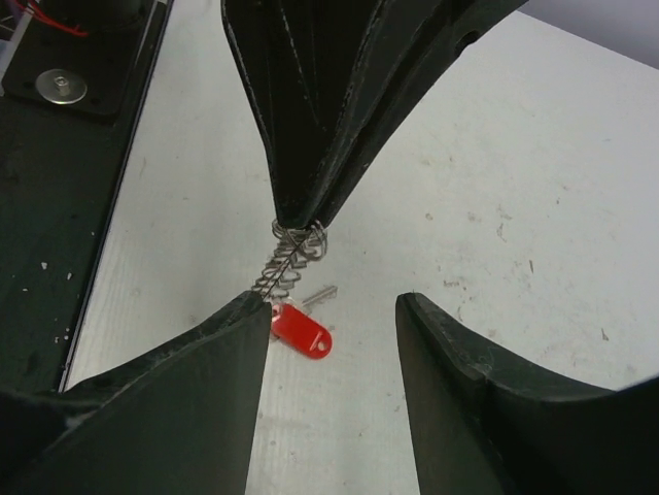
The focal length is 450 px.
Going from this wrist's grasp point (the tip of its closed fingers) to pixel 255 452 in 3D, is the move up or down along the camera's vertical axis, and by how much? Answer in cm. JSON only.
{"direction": "down", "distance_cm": 10.1}

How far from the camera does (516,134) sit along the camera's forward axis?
47.7 centimetres

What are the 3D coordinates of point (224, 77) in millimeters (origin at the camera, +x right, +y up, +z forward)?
(-86, 140, 371)

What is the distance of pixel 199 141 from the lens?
0.337 m

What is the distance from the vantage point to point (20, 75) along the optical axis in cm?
30.1

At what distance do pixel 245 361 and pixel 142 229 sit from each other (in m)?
0.211

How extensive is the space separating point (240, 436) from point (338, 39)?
0.357 ft

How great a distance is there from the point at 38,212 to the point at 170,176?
0.083 meters

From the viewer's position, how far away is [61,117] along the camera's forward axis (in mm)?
305

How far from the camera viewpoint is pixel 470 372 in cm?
7.8

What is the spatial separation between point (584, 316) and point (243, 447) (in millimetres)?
386

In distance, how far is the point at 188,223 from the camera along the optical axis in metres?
0.306

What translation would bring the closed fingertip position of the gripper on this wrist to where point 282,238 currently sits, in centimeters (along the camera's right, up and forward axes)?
(-1.8, 2.1, 1.2)

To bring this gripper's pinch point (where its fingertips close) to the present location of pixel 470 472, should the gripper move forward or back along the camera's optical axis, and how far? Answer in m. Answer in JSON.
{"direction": "back", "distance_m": 0.079}

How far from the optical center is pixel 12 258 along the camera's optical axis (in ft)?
0.849

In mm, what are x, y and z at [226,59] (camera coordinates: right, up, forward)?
(-88, 159, 380)

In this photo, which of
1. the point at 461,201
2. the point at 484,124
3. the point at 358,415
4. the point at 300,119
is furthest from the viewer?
the point at 484,124

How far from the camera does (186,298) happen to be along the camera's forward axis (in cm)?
28.5

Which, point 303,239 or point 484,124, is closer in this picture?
point 303,239

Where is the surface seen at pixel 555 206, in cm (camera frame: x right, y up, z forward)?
(23.2, 4.2, 45.0)

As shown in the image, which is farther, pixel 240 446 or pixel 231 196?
pixel 231 196

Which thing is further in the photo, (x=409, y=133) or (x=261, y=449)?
(x=409, y=133)

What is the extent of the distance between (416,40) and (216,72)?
284 millimetres

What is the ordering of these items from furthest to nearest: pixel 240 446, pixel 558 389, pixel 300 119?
1. pixel 300 119
2. pixel 240 446
3. pixel 558 389

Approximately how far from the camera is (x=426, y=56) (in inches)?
5.04

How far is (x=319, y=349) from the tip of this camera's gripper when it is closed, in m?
0.154

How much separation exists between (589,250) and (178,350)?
454 millimetres
